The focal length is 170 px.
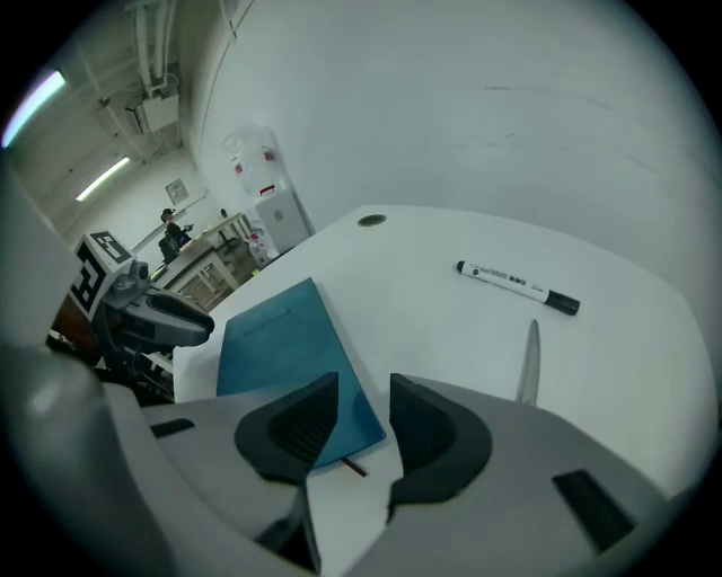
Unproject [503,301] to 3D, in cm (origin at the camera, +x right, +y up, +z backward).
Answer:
(15.3, -1.3, -15.4)

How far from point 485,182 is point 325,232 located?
0.48 m

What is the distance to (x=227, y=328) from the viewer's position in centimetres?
20.6

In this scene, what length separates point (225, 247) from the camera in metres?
2.86

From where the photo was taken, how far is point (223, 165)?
4.829 feet

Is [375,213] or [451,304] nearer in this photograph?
[451,304]

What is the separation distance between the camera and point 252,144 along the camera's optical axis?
74.3 cm

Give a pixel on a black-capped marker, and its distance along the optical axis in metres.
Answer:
(517, 286), 0.159 metres

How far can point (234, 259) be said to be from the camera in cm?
269.8

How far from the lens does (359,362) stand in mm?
147

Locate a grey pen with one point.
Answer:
(529, 358)

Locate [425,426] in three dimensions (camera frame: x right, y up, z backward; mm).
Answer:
(29, -63, -63)

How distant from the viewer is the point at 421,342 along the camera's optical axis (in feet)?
0.49

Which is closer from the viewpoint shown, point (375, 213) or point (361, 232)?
point (361, 232)

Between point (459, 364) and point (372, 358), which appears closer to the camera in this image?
point (459, 364)

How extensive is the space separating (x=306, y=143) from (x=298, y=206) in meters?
0.48

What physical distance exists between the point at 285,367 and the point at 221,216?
4.57 m

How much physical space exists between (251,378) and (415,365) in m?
0.15

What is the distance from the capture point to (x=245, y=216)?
2.08 meters
